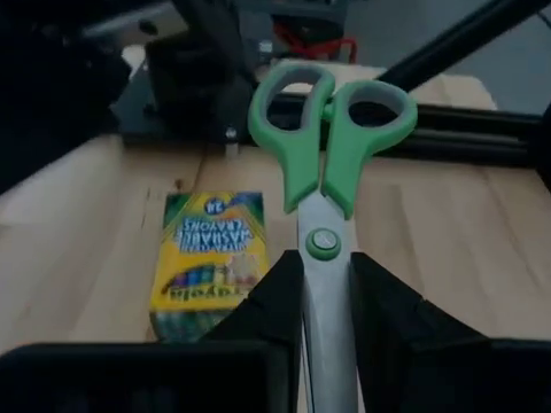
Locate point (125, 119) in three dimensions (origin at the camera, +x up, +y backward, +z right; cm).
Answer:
(8.0, -34.8, -13.7)

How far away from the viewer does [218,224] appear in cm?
26.7

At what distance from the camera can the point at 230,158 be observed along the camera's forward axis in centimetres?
35.6

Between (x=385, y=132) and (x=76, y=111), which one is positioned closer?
(x=385, y=132)

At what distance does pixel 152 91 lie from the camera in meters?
0.378

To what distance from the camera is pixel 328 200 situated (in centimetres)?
11.6

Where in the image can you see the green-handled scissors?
[326,172]

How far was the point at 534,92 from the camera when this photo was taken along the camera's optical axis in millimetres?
1939

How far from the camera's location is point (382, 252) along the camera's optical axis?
11.36 inches

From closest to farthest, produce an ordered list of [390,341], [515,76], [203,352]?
[203,352] < [390,341] < [515,76]

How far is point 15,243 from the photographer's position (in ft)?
0.918

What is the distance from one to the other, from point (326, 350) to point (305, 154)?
0.210ft

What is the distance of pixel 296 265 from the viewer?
9.5cm

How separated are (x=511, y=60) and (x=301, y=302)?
272.1 cm

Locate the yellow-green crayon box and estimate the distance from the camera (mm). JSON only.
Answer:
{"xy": [207, 262], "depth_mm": 244}

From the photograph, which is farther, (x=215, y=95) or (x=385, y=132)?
(x=215, y=95)

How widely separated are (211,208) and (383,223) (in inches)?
5.63

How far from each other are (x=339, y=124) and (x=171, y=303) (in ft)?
0.487

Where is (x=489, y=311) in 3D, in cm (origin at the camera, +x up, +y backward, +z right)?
(-7.6, -25.8, 15.4)
